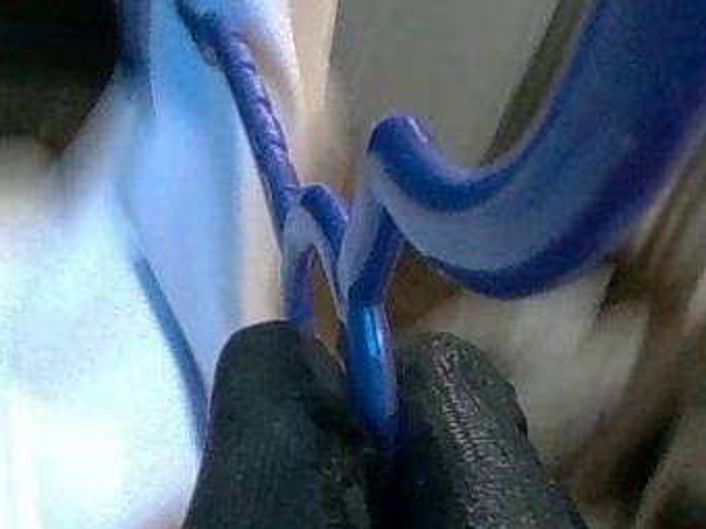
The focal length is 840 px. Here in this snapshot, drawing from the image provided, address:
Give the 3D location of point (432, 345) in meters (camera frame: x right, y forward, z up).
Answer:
(0.008, 0.082, -0.008)

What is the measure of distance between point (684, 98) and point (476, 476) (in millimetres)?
32

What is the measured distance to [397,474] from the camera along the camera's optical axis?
0.069m

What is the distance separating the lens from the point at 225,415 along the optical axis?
0.071 metres

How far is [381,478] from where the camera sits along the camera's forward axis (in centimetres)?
7.0

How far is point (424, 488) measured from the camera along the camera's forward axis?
6.5 centimetres

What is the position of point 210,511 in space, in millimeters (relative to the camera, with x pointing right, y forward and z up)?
(-11, 62, -19)

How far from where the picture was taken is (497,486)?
2.53 inches

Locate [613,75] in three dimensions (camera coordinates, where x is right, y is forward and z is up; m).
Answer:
(0.015, 0.051, 0.011)

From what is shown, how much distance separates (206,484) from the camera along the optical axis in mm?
65

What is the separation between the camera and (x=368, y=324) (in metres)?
0.078

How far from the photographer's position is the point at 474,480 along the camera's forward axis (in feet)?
0.212

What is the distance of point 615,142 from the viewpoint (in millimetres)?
52
